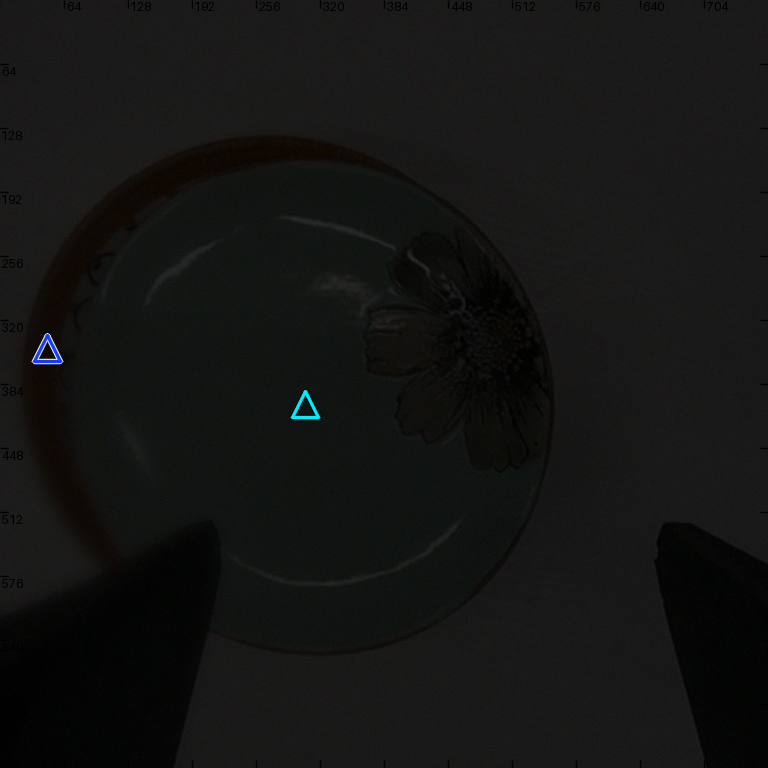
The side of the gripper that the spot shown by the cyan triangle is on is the left.
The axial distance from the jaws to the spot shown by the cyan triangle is one hundred twenty-eight millimetres.
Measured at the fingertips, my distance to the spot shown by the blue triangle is two hundred eighteen millimetres.
